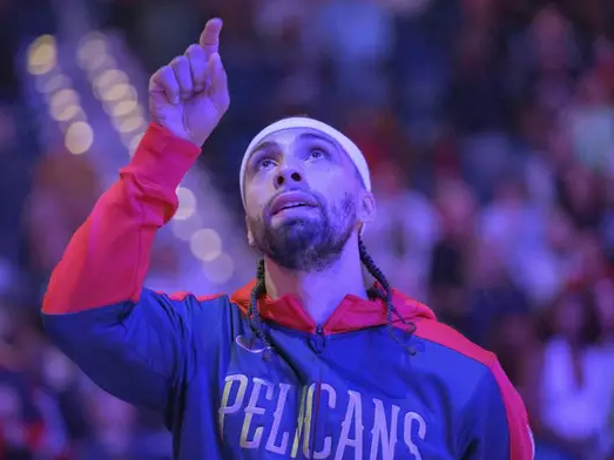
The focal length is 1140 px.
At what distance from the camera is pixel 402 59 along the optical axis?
9.44 meters

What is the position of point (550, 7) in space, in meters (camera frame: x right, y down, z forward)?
(1.97, -1.80, 9.23)

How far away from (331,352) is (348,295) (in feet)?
0.54

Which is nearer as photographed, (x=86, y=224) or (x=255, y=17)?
(x=86, y=224)

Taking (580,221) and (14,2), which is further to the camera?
(14,2)

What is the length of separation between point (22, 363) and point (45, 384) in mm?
313

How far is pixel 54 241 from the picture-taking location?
24.5ft

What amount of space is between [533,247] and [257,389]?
525 centimetres

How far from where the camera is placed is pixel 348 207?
288 cm

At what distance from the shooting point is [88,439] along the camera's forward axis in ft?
20.8

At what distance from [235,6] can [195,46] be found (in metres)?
7.39

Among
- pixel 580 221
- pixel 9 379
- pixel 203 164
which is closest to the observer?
pixel 9 379

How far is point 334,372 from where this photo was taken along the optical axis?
2.74m

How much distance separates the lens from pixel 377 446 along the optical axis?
103 inches

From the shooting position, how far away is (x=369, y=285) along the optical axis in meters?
3.17

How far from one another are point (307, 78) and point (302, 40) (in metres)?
0.56

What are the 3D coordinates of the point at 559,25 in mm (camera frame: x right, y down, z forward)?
(1951, -1583, 8807)

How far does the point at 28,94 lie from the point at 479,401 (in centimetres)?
687

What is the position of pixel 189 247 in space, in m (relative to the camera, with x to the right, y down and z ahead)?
(-0.84, 0.12, 8.13)

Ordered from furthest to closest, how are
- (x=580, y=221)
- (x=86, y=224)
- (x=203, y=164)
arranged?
(x=203, y=164), (x=580, y=221), (x=86, y=224)

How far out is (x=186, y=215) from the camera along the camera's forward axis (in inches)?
325

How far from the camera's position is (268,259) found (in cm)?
292
